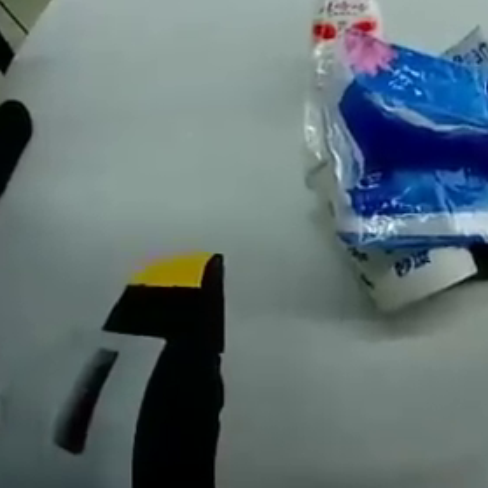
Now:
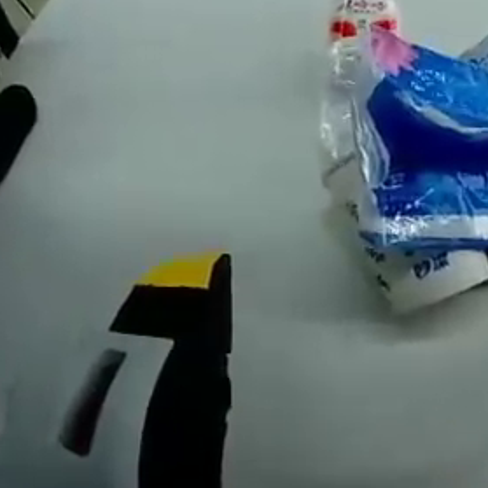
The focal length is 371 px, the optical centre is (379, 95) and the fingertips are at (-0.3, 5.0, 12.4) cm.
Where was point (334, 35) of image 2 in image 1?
[317, 38]
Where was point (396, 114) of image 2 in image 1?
[368, 115]
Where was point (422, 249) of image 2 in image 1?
[401, 247]
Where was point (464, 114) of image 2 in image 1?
[439, 112]
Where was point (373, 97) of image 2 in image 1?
[344, 99]
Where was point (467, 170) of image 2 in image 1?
[447, 167]
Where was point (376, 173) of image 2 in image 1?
[350, 174]
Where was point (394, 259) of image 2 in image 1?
[376, 258]
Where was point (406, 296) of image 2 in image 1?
[390, 294]
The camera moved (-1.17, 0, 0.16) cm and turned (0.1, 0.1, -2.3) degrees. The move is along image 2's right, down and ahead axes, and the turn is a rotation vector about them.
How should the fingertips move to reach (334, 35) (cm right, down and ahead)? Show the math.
Same point in image 1: (317, 38)
Lens distortion: too large to triangulate
Depth by eye ≈ 23.7 cm
Right of the camera = (x − centre x) × depth / focal length = (334 − 379) × 23.7 / 371 = -2.9 cm
Down from the camera = (y − centre y) × depth / focal length = (35 − 95) × 23.7 / 371 = -3.8 cm
Offset = (right, down, depth) − fingertips = (-2.9, -3.8, 23.7) − (-0.3, 5.0, 12.4) = (-2.6, -8.8, 11.3) cm
Would the fingertips close on that exact spot? no
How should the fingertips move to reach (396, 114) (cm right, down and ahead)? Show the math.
Same point in image 1: (368, 115)
Lens distortion: small
Corrected for the turn = (368, 115) rotated by (-0.1, -0.1, 2.3) degrees = (367, 115)
Shift in x = 367 − 396 = -29 px
Pixels from centre = 367 − 379 = -12 px
Depth = (focal length × move right − pixels from centre × move ahead) / shift = (371 × (-1.17) − (-12) × 0.16) / (-29) = (-434.07 − (-1.92)) / (-29) = -432.15 / (-29) = 14.9 cm
Right of the camera = (x − centre x) × depth / focal length = (396 − 379) × 14.9 / 371 = 0.7 cm
Down from the camera = (y − centre y) × depth / focal length = (114 − 95) × 14.9 / 371 = 0.8 cm
Offset = (right, down, depth) − fingertips = (0.7, 0.8, 14.9) − (-0.3, 5.0, 12.4) = (1.0, -4.2, 2.5) cm
Would the fingertips close on that exact spot? no
